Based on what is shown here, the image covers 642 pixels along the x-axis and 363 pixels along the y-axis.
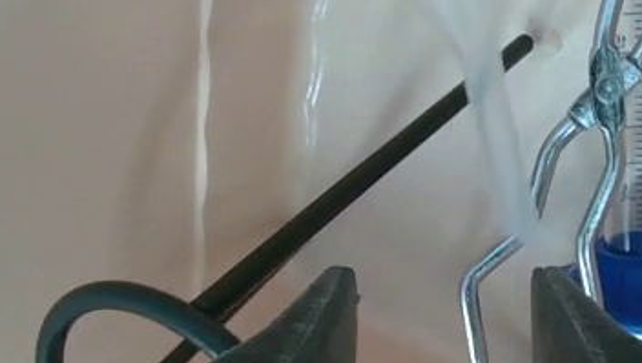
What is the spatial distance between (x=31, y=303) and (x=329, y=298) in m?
0.12

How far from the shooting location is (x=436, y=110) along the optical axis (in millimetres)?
235

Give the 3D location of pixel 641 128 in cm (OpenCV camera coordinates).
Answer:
(8.7, -1.4, 20.4)

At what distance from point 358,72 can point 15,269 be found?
117 millimetres

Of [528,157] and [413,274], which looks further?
[413,274]

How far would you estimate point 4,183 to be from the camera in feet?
0.67

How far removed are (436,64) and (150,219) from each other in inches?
3.86

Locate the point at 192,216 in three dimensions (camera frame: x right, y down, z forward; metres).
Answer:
(-0.039, 0.011, 0.261)

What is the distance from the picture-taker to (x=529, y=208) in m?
0.23

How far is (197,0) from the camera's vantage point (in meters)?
0.24

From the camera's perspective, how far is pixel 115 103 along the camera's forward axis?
0.735ft

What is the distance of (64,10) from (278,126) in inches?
3.59

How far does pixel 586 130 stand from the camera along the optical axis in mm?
212

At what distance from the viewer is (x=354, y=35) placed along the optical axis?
0.848 feet

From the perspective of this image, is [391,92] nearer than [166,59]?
No

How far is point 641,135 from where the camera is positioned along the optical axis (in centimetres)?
20.5

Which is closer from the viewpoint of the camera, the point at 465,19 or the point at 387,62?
the point at 465,19
